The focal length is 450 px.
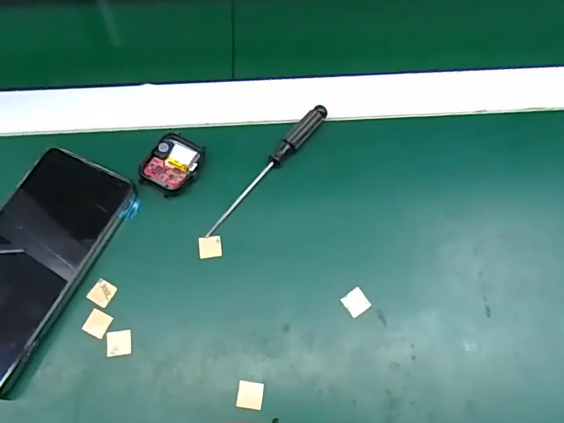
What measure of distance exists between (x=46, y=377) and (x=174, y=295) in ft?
0.308

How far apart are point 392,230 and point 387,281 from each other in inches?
1.58

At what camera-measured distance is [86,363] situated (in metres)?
0.289

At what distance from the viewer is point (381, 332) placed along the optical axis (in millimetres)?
299

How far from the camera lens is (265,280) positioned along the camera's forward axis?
311mm

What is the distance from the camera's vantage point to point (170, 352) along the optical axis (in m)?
0.290

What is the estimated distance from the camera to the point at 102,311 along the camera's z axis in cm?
30.1

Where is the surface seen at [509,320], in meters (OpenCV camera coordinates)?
(0.150, 0.072, 0.303)

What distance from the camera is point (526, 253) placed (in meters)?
0.323

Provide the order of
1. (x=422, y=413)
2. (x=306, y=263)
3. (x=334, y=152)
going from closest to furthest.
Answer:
(x=422, y=413), (x=306, y=263), (x=334, y=152)

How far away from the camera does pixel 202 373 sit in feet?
0.938

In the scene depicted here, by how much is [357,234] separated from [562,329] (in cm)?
14.6

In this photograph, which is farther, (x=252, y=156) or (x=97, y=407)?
(x=252, y=156)

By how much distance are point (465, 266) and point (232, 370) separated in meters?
0.173

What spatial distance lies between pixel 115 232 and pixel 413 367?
0.220 m

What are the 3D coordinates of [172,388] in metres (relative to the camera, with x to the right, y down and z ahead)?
(-0.069, 0.111, 0.282)

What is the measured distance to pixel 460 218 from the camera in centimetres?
33.7

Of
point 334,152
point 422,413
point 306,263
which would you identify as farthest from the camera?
point 334,152

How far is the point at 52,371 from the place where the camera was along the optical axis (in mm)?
286

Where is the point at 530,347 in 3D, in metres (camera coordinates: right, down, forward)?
(0.160, 0.088, 0.297)

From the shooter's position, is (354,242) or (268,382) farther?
(354,242)

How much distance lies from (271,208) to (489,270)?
15.7cm

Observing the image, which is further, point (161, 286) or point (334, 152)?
point (334, 152)
